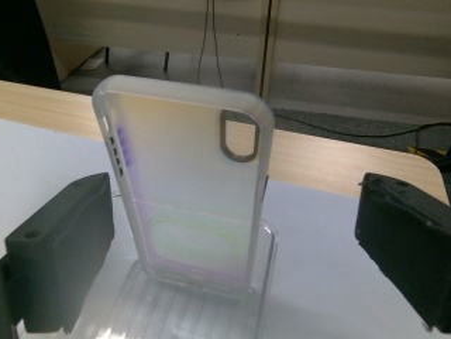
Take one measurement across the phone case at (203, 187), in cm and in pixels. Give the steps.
Actual span ≈ 7.5 cm
Edges: (116, 175), (262, 196)
Apparent span = √((262 − 116)² + (196 − 175)²) = 148 px
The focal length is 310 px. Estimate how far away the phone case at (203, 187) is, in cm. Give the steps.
Distance = focal length × actual span ÷ apparent span = 310 × 7.5 ÷ 148 = 15.7 cm
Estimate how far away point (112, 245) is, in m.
0.24
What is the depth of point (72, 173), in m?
0.29
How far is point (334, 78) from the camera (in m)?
1.71
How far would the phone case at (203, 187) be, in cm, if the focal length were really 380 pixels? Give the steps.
Distance = focal length × actual span ÷ apparent span = 380 × 7.5 ÷ 148 = 19.3 cm
